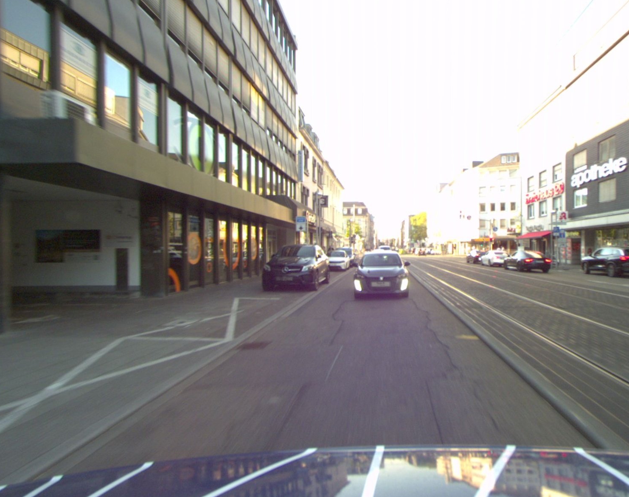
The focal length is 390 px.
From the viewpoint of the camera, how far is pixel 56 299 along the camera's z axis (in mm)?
12976

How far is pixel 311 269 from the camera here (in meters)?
14.0

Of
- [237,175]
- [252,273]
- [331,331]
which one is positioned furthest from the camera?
[252,273]

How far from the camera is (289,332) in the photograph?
8149 millimetres

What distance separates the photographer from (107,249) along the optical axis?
1302 centimetres

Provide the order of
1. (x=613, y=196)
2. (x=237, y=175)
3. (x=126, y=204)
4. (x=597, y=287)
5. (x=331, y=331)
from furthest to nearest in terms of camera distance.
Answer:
(x=613, y=196)
(x=237, y=175)
(x=597, y=287)
(x=126, y=204)
(x=331, y=331)

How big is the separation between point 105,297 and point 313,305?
6164 mm

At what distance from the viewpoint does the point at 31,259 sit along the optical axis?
13.5 m

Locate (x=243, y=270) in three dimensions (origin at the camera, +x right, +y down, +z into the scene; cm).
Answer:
(-314, 106, 1924)

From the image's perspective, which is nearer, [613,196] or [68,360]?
[68,360]

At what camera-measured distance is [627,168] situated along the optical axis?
22551 millimetres

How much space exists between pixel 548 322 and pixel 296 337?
203 inches

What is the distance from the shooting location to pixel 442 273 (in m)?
22.2

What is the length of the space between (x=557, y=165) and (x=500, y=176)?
118ft

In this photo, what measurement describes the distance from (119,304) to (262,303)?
4149 millimetres

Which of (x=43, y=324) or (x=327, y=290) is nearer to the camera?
(x=43, y=324)

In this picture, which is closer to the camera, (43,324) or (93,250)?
(43,324)

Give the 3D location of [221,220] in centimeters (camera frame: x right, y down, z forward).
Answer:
(-380, -120, 1779)

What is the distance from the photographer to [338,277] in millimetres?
21915

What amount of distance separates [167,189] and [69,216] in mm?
4930

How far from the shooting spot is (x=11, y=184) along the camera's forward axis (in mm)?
9158

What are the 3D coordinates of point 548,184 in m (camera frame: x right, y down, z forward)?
(23.54, -6.43, 35.29)

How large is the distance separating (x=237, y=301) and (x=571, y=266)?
92.4 feet
